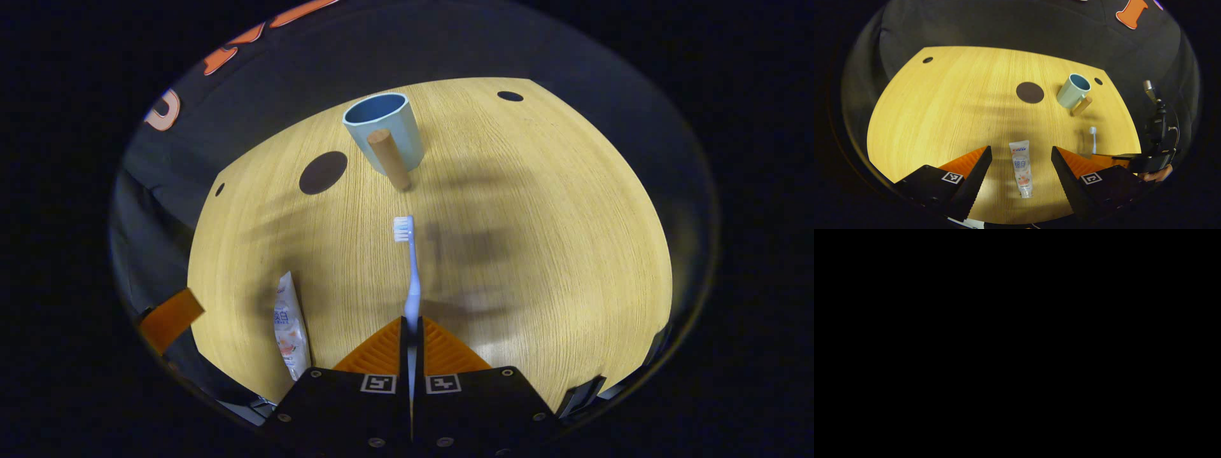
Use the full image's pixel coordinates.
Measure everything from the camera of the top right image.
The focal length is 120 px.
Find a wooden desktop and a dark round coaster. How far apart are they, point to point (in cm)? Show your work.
Wooden desktop: at (951, 109), depth ≈ 32.4 cm
Dark round coaster: at (1029, 92), depth ≈ 42.8 cm
Gap in the image plane ≈ 25.5 cm
Depth gap = 42.8 − 32.4 = 10.4 cm
Straight-line distance = √(gap in the image plane² + depth gap²) = √(25.5² + 10.4²) = 27.5 cm
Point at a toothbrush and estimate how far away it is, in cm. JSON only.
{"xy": [1093, 139], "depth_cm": 34.6}
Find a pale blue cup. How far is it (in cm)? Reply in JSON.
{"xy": [1073, 91], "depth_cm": 33.6}
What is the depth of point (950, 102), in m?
0.339
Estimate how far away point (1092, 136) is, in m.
0.352
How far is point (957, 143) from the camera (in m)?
0.267
